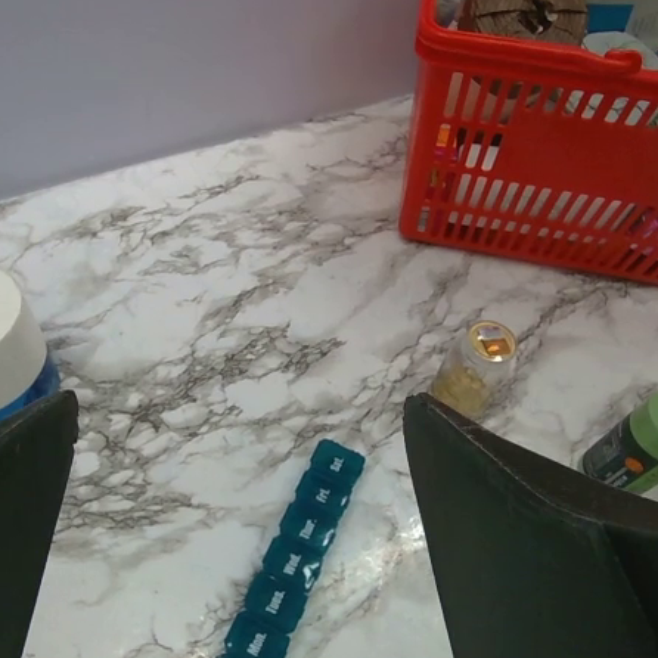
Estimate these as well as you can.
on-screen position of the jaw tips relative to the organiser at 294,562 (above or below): above
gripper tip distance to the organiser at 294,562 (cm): 30.0
